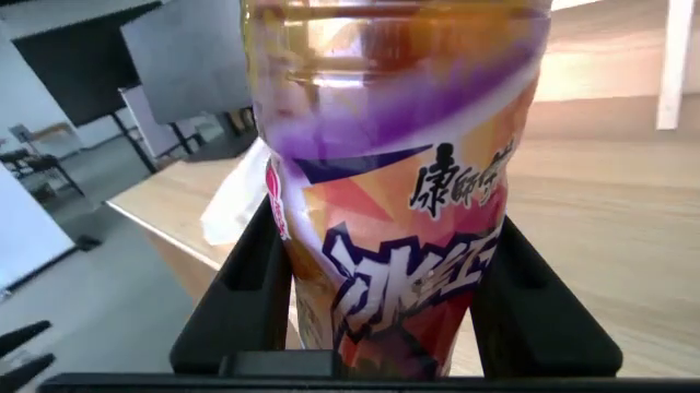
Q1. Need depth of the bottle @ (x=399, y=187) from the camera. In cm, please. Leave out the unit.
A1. 6.7

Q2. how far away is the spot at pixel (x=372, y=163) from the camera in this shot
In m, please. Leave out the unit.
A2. 0.065

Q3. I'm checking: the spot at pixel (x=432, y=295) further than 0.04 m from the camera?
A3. yes

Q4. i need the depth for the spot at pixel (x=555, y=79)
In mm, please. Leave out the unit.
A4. 564

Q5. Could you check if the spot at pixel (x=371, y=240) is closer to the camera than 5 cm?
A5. no

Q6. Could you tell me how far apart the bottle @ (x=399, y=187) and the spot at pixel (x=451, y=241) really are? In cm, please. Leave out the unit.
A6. 1.9

